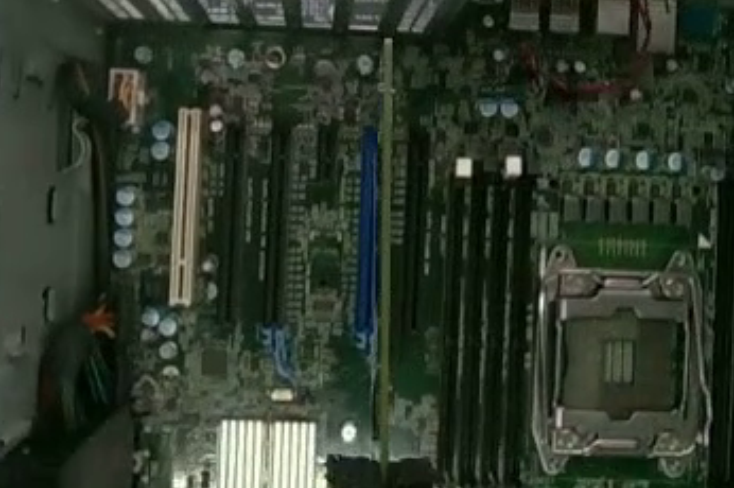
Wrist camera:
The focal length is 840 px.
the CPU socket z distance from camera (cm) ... 37.5
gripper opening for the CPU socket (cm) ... 7.8
